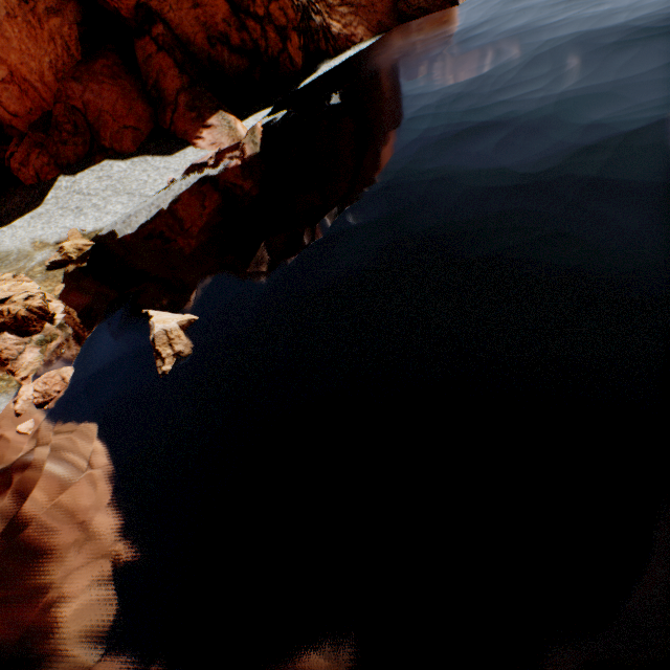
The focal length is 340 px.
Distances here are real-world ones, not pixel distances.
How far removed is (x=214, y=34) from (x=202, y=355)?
28.8m

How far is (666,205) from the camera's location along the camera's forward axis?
29.0 ft

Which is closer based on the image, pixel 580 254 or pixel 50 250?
pixel 580 254

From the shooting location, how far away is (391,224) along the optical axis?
12141mm

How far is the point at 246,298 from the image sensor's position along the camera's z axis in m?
12.1

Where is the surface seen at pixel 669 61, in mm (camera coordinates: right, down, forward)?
(12987, -10630, 13008)

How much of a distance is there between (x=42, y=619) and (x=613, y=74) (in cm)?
2527

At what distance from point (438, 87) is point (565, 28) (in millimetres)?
7234

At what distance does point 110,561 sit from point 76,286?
49.0 feet

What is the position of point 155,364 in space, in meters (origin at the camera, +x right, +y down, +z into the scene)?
(-6.13, 1.02, 11.43)

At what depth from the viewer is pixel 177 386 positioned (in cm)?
1042

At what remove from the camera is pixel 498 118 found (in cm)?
1438

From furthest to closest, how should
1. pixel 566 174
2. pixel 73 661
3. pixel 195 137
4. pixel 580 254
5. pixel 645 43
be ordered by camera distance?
pixel 195 137, pixel 645 43, pixel 566 174, pixel 580 254, pixel 73 661

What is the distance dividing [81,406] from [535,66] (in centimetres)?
2463

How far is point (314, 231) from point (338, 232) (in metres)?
1.14

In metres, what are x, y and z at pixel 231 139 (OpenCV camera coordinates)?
(-7.42, -14.05, 24.11)

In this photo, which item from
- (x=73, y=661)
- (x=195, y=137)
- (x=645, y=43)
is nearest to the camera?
(x=73, y=661)

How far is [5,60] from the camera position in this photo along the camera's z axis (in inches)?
958

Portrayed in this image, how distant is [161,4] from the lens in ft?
79.4

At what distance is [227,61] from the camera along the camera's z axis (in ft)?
89.3

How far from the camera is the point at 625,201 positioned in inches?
369

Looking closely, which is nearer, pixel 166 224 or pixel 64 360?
pixel 64 360

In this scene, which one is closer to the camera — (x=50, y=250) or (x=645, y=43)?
(x=645, y=43)
